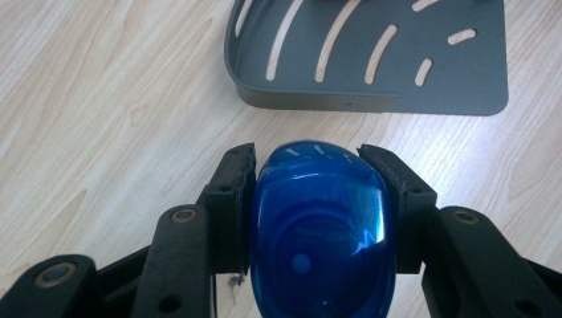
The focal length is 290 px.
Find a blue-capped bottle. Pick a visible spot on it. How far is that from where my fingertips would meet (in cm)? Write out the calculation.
Where the fingertips would meet: pixel (305, 178), depth ≈ 11.4 cm
Blue-capped bottle: pixel (322, 256), depth ≈ 7.6 cm
Forward = object depth − fingertip depth = 7.6 − 11.4 = -3.8 cm
Right of the fingertips ≈ 0.1 cm
Down from the fingertips ≈ 1.8 cm
Straight-line distance = √(forward² + right² + down²) = √((-3.8)² + 0.1² + 1.8²) = 4.2 cm
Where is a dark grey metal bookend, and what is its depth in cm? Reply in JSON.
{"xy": [461, 89], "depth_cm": 23.2}
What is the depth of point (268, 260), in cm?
7.8
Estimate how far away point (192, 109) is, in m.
0.24
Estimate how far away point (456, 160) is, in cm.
22.7
